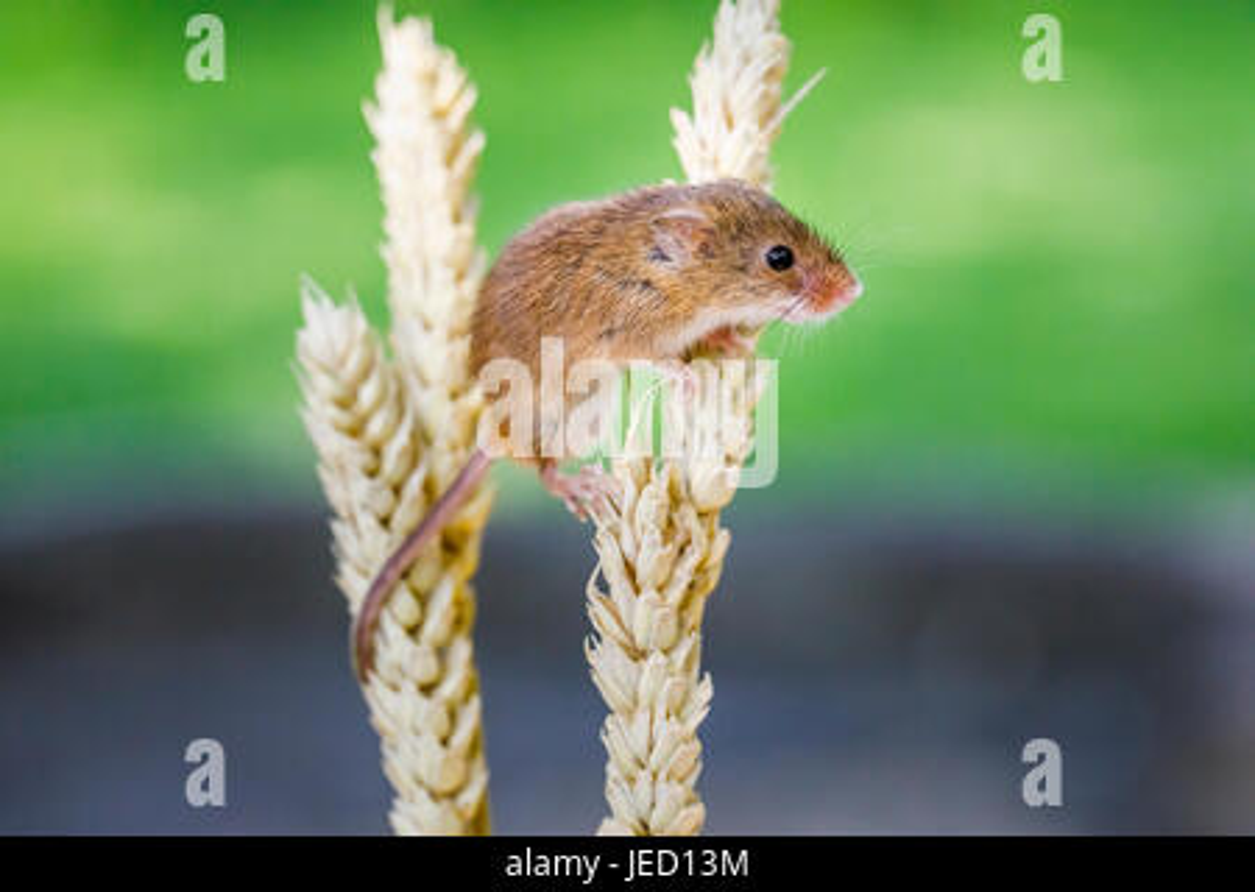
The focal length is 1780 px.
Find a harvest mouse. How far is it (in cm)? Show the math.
Pixel: (631, 308)
Edges: (352, 631), (776, 202)
Apparent span = √((776 - 352)² + (631 - 202)²) = 603 px
Real span ≈ 6.6 cm
Distance from the camera = focal length · real span / apparent span = 1780 · 6.6 / 603 = 19.5 cm
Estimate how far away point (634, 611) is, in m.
0.166
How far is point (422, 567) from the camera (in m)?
0.196
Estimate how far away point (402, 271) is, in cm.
19.0
